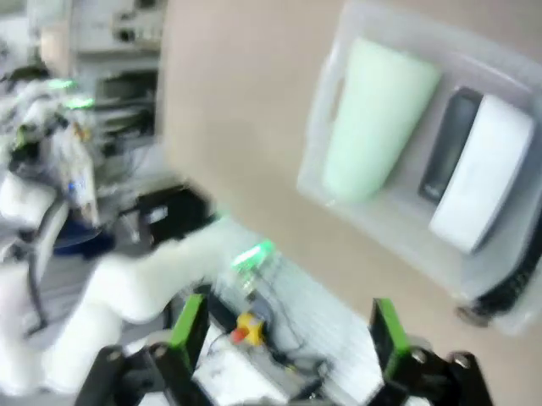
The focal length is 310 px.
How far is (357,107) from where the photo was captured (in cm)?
26.4

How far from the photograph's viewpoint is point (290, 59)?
1.246 feet

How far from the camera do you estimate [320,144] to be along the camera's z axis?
1.055 ft

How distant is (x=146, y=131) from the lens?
2112mm

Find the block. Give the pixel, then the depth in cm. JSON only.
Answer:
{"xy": [485, 174], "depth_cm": 19.8}

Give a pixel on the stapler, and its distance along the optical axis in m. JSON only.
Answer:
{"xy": [449, 145], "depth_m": 0.235}

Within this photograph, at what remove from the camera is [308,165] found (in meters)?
0.33

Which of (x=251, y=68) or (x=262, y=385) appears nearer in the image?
(x=251, y=68)

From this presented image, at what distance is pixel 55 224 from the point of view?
59.1cm

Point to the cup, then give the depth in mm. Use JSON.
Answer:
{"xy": [378, 118], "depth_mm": 259}

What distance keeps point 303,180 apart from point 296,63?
168mm

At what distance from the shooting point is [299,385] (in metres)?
0.81

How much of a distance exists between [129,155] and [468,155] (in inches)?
91.59

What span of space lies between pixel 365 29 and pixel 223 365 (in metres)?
1.04

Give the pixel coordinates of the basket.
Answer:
(334,110)

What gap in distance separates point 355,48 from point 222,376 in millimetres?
1085

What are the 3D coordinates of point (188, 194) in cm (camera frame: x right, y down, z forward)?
(-64.4, -12.8, 229.7)

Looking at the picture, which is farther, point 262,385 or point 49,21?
point 49,21

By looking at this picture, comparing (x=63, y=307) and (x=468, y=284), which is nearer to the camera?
(x=468, y=284)

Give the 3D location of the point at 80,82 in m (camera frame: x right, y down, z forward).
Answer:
(-1.320, -0.888, 1.691)

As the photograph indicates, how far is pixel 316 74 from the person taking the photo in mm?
362
